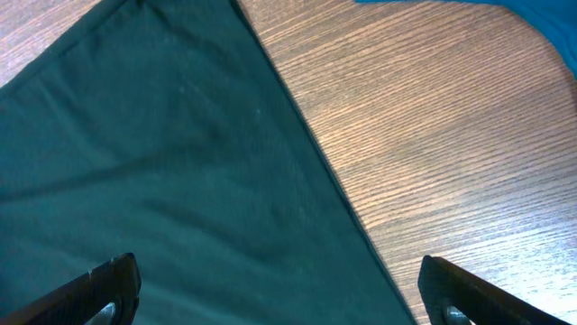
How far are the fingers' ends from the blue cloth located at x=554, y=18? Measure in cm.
The blue cloth located at x=554, y=18 sits 22.4 centimetres from the gripper's fingertips.
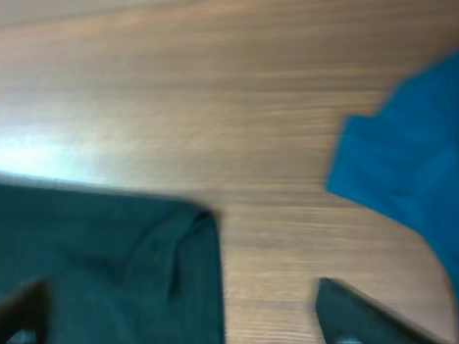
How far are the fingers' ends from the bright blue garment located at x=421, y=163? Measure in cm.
The bright blue garment located at x=421, y=163 sits 29.2 centimetres from the gripper's fingertips.
